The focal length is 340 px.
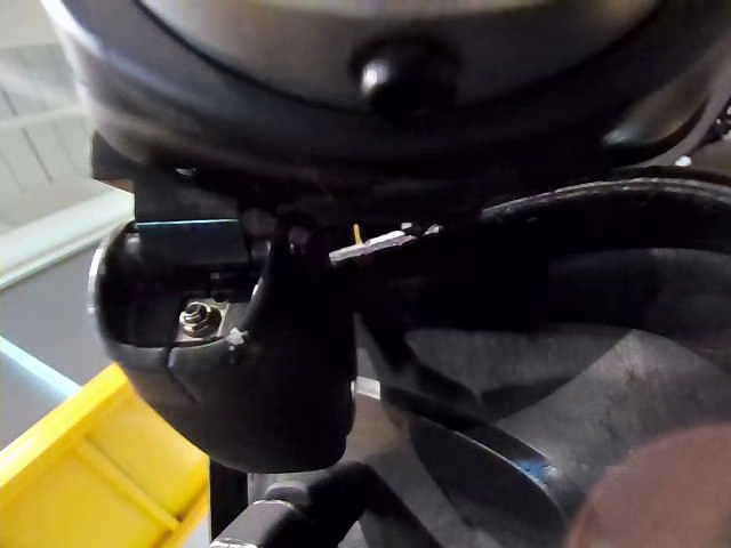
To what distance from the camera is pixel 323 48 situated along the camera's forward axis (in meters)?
0.048

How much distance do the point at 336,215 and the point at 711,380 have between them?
85 millimetres

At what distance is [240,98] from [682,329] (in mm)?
98

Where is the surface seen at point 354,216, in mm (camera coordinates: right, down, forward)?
(-3, -11, 62)

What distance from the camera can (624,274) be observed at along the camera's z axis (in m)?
0.085

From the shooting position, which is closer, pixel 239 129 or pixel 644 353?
pixel 239 129

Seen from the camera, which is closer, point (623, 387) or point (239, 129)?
point (239, 129)

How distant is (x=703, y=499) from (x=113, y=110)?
0.139 meters

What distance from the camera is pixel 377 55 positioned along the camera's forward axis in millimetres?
47

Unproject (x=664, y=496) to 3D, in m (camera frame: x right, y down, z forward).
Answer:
(0.073, 0.055, 0.086)

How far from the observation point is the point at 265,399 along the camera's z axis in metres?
0.059

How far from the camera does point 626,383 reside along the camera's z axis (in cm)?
8.7

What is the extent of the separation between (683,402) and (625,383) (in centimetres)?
1.2

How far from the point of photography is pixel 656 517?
0.284 ft

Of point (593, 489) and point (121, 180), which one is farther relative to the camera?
point (593, 489)

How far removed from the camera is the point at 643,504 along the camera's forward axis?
0.291 feet

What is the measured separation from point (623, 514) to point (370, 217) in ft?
0.334

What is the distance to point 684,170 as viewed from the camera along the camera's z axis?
0.076 metres

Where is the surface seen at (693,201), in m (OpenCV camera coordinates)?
(0.066, -0.016, 0.070)

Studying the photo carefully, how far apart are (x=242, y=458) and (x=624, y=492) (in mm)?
97

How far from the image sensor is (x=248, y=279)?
0.054 metres
